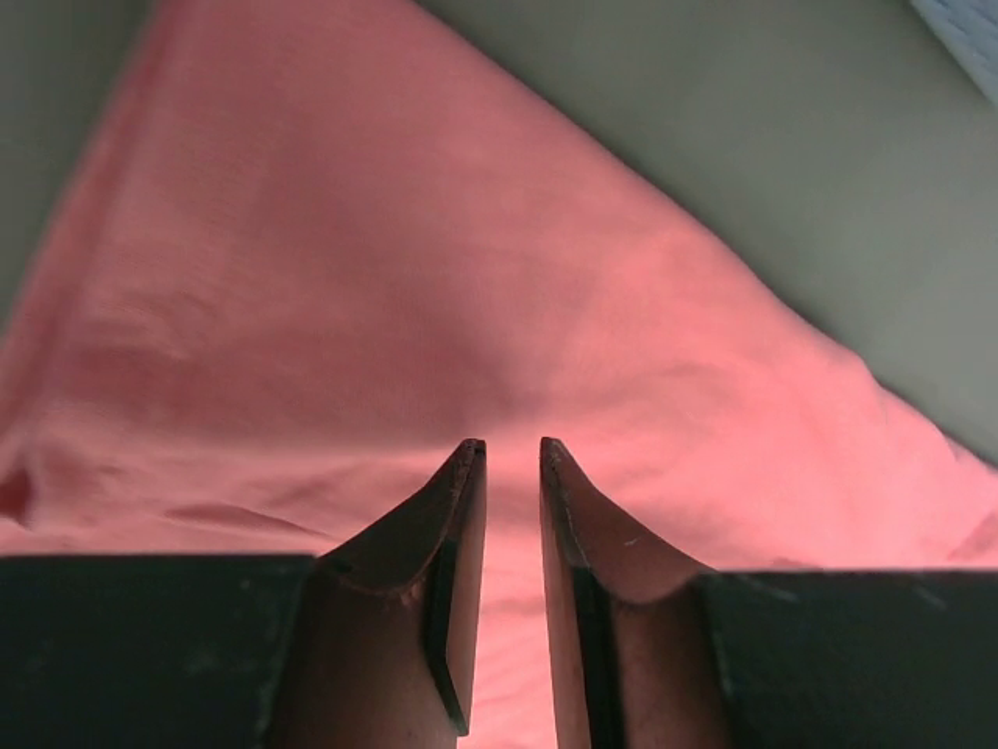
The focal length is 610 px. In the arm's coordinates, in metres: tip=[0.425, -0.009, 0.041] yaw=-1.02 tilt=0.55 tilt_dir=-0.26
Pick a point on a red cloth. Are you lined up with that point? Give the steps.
Red cloth: pixel (337, 256)
Where the gripper would land: (481, 413)
Error right in the image ≈ -0.032 m
Error up in the image ≈ 0.049 m
Image right, in the arm's axes = (cos(yaw), sin(yaw)) = (cos(-1.02), sin(-1.02)) = (0.523, -0.852)
Image up, in the arm's axes = (-sin(yaw), cos(yaw)) = (0.852, 0.523)
Move = error right × image right + error up × image up = -0.032 × (0.523, -0.852) + 0.049 × (0.852, 0.523) = (0.025, 0.053) m
New position = tip + move = (0.425, -0.009) + (0.025, 0.053) = (0.450, 0.044) m
Distance to move = √(0.025² + 0.053²) = 0.059 m
Lined up (within 0.02 m)? 0.059 ≥ 0.02, so no
